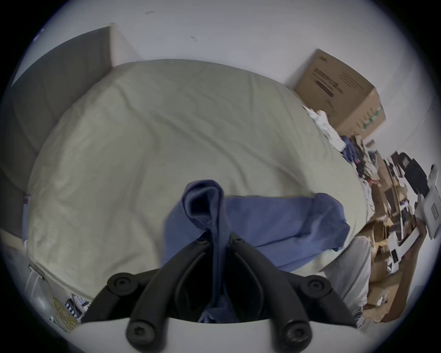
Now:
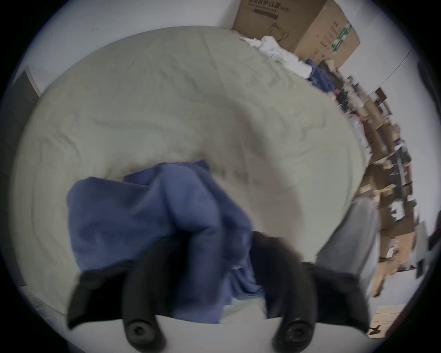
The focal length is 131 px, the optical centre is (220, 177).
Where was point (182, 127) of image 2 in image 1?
[295, 179]
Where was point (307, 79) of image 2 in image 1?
[340, 152]
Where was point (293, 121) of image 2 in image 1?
[332, 186]
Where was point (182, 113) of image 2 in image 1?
[294, 171]
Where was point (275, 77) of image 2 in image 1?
[325, 152]
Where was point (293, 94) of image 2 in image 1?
[333, 166]
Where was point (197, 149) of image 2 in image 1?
[301, 192]
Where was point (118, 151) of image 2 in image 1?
[269, 180]
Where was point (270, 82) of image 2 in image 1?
[323, 157]
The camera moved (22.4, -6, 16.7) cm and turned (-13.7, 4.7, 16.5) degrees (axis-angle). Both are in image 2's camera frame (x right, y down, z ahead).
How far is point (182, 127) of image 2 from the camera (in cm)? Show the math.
Match in image 1: (295, 179)
Lens distortion: too large to triangulate
Depth by eye ≈ 17.3 cm
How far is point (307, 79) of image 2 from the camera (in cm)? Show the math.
Match in image 1: (340, 152)
Lens distortion: too large to triangulate
Depth by eye ≈ 37.7 cm
